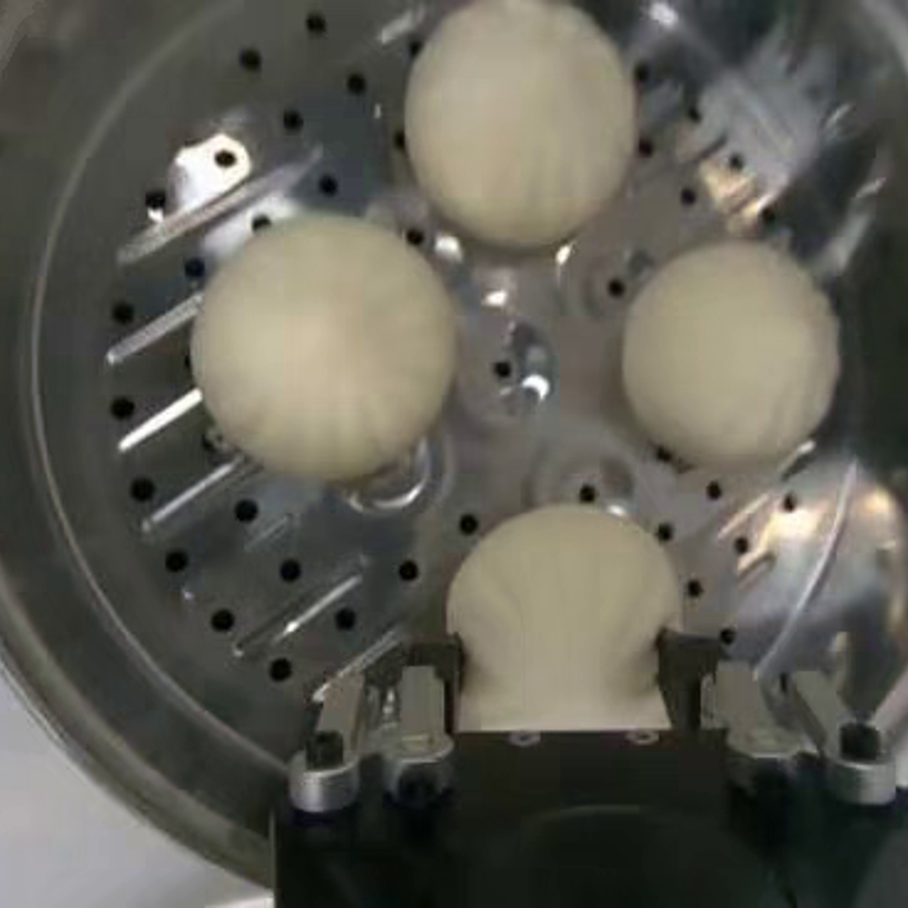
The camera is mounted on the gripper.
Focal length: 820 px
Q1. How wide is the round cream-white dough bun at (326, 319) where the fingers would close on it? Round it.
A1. I'd say 7 centimetres.

